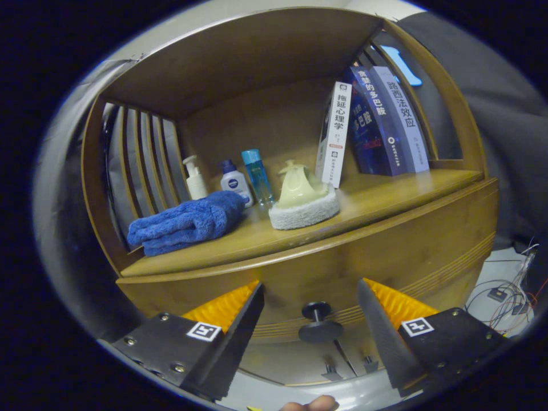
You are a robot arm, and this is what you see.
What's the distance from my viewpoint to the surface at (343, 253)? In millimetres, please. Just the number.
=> 134
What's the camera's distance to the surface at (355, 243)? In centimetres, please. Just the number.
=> 13.2
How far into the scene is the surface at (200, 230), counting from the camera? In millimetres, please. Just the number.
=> 219
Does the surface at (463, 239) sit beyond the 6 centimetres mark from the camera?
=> Yes
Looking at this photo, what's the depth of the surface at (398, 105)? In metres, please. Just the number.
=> 0.219
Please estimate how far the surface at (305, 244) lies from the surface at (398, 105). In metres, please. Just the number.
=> 0.302
